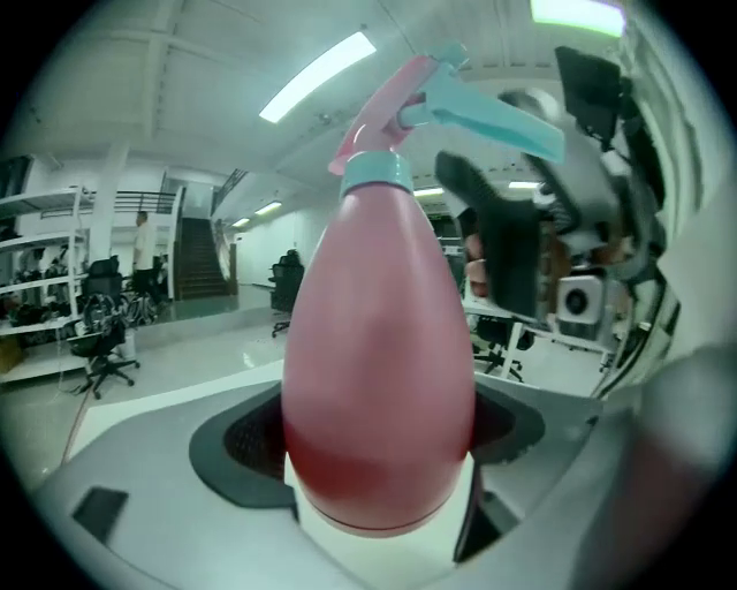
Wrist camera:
The point at column 291, row 303 lies at roughly 2.36 m from the camera.
